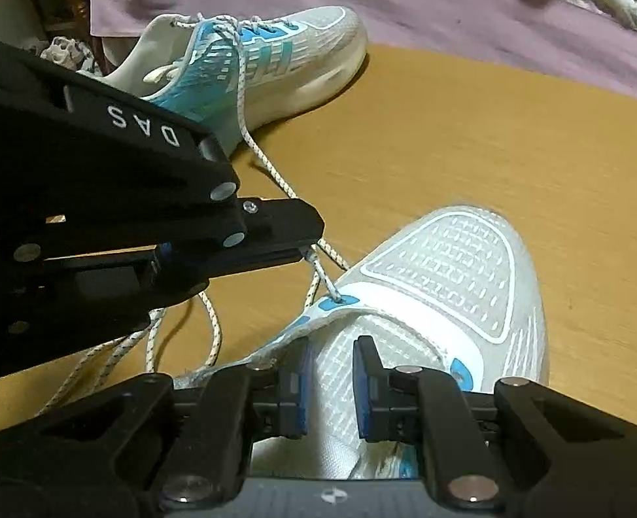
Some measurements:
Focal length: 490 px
pixel (449,469) to the bed at (566,13) dist ... 45.2 centimetres
pixel (607,390) to pixel (56,302) dist ... 23.0 centimetres
pixel (186,454) to pixel (220,467) dist ... 0.7 centimetres
pixel (92,130) to pixel (372,401) dist ... 7.7 centimetres
estimated depth of pixel (220,467) ... 6.4 centimetres
viewer distance to pixel (607,390) ... 19.6 centimetres
